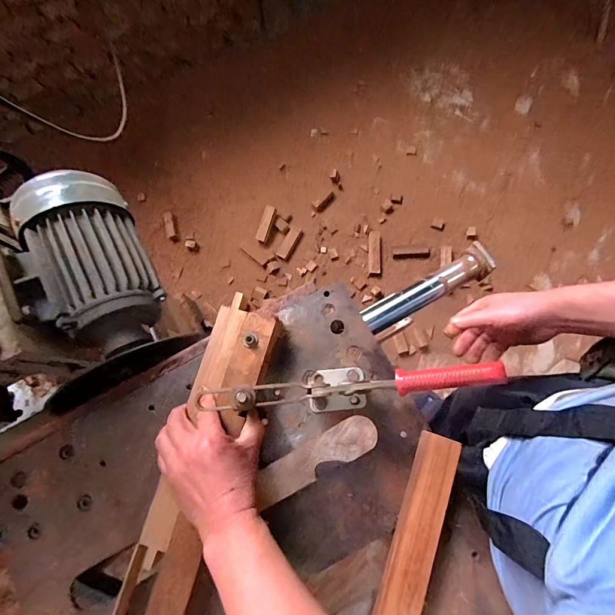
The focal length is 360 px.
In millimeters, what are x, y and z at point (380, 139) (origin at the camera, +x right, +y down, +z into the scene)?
(304, -702, 1514)

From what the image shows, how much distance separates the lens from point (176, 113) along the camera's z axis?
188.4 cm

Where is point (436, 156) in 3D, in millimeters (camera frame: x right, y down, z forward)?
(529, -620, 1491)

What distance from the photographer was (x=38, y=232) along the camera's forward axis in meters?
0.530

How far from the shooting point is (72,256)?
1.707 ft

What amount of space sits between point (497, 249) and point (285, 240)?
0.812 metres

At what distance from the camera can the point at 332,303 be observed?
0.480 metres

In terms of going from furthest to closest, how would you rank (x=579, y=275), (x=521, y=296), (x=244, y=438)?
(x=579, y=275) → (x=521, y=296) → (x=244, y=438)

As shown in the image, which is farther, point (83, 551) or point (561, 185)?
point (561, 185)

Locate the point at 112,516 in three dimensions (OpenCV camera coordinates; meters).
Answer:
(-0.230, 0.246, 0.428)

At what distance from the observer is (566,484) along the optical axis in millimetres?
292

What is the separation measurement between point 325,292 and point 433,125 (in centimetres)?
142.1

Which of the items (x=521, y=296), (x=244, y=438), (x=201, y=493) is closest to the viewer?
(x=201, y=493)

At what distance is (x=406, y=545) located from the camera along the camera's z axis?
15.49 inches

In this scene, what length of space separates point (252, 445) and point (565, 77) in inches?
73.34

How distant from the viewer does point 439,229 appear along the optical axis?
1.397 m

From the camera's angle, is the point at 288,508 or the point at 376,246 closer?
the point at 288,508

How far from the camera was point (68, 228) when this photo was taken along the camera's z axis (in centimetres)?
53.6

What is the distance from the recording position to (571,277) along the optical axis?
1326mm

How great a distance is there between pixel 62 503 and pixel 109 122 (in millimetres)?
1697

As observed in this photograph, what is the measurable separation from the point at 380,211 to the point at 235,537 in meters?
1.297

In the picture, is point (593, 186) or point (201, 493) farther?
point (593, 186)

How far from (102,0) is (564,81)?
6.020ft
